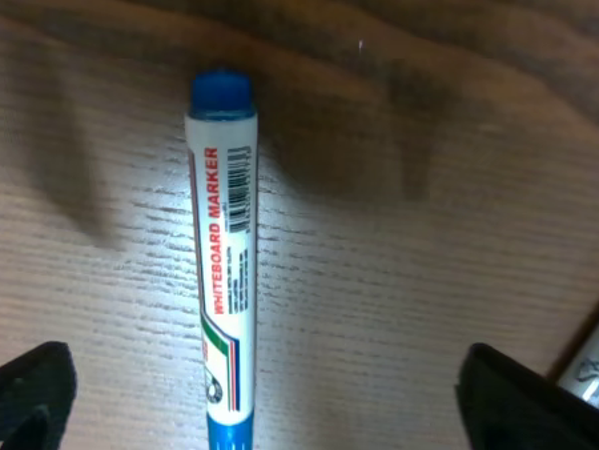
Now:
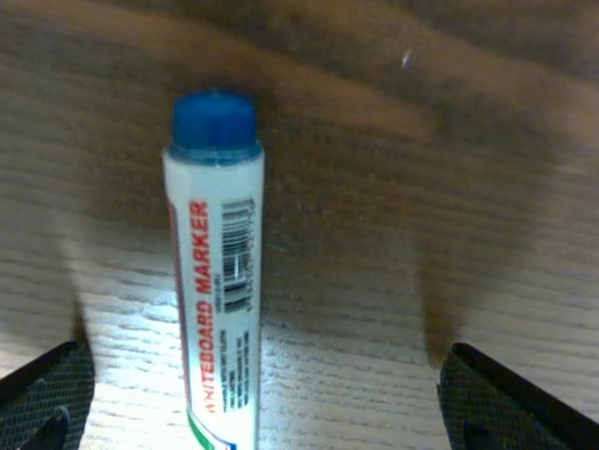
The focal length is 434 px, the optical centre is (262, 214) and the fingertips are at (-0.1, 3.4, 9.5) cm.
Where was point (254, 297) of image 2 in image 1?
[251, 222]
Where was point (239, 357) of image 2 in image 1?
[241, 269]
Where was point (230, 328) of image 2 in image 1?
[234, 245]
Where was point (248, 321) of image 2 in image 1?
[247, 241]
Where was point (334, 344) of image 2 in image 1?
[314, 267]
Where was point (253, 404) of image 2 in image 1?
[251, 308]
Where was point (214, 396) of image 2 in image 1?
[223, 299]
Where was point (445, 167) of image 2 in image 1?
[394, 126]
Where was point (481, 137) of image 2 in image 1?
[420, 103]
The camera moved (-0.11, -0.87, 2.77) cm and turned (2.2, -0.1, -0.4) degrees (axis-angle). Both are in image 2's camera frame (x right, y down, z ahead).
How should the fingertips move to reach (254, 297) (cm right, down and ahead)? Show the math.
Match in image 1: (251, 222)
Lens distortion: small
With the camera's turn undone = (251, 222) rotated by (-2.2, 0.1, 0.4) degrees = (252, 239)
Disparity in y = 239 − 297 = -58 px
Pixels from centre = 239 − 214 = 25 px
Depth = (focal length × move down − pixels from centre × move ahead) / disparity = (434 × (-0.87) − 25 × 2.77) / (-58) = (-377.58 − 69.25) / (-58) = -446.83 / (-58) = 7.7 cm
Right of the camera = (x − centre x) × depth / focal length = (254 − 262) × 7.7 / 434 = -0.1 cm
Down from the camera = (y − centre y) × depth / focal length = (297 − 214) × 7.7 / 434 = 1.5 cm
From the fingertips = (right, down, depth) − fingertips = (-0.1, 1.5, 7.7) − (-0.1, 3.4, 9.5) = (0.0, -1.9, -1.8) cm
Is that point where the fingertips would close? no
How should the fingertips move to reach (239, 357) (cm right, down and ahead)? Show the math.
Match in image 1: (241, 269)
Lens distortion: small
With the camera's turn undone = (241, 269) rotated by (-2.2, 0.1, 0.4) degrees = (241, 286)
Disparity in y = 286 − 357 = -71 px
Pixels from centre = 286 − 214 = 72 px
Depth = (focal length × move down − pixels from centre × move ahead) / disparity = (434 × (-0.87) − 72 × 2.77) / (-71) = (-377.58 − 199.44) / (-71) = -577.02 / (-71) = 8.1 cm
Right of the camera = (x − centre x) × depth / focal length = (239 − 262) × 8.1 / 434 = -0.4 cm
Down from the camera = (y − centre y) × depth / focal length = (357 − 214) × 8.1 / 434 = 2.7 cm
From the fingertips = (right, down, depth) − fingertips = (-0.4, 2.7, 8.1) − (-0.1, 3.4, 9.5) = (-0.3, -0.7, -1.4) cm
Is that point where the fingertips would close? maybe
